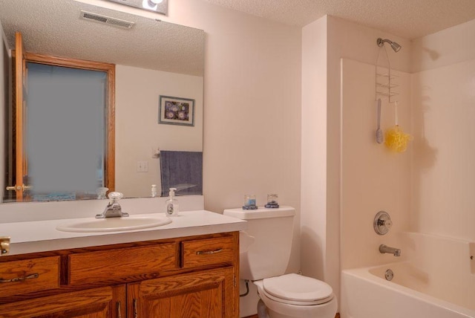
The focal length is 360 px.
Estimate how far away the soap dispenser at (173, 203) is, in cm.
206.4
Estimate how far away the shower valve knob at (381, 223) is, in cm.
276.6
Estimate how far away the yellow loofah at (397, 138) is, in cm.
273.6
